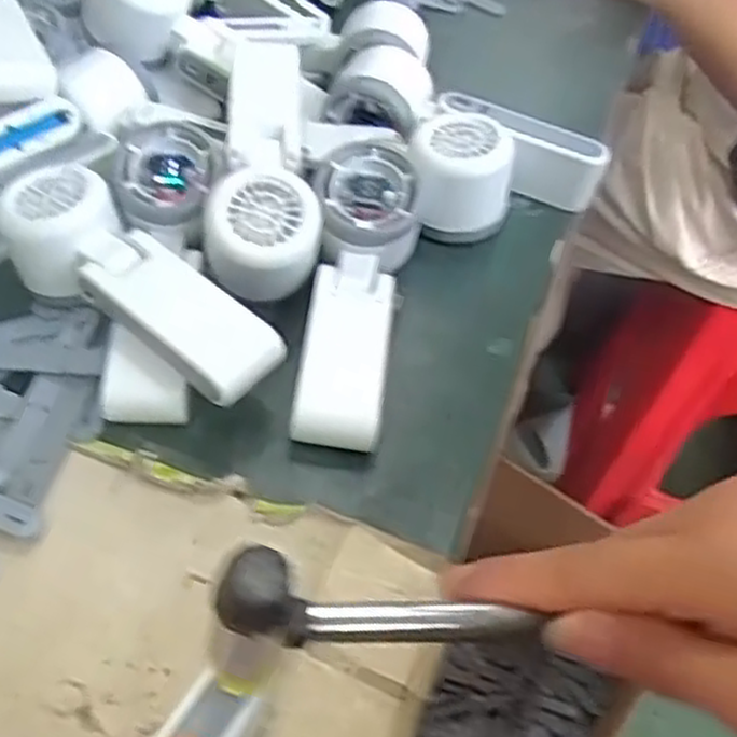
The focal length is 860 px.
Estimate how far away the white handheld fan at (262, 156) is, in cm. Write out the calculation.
Opposite edges: (264, 41), (262, 302)
Real size ≈ 14.2 cm
Size in the image = √((264 - 262)² + (302 - 41)²) = 261 px
Distance = focal length × real size / size in the image = 860 × 14.2 / 261 = 46.8 cm
